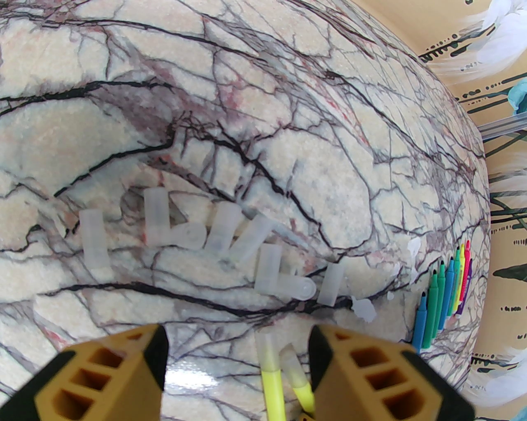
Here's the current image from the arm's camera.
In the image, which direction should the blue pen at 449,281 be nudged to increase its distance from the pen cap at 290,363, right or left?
Right.
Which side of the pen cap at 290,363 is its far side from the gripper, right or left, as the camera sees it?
Right.
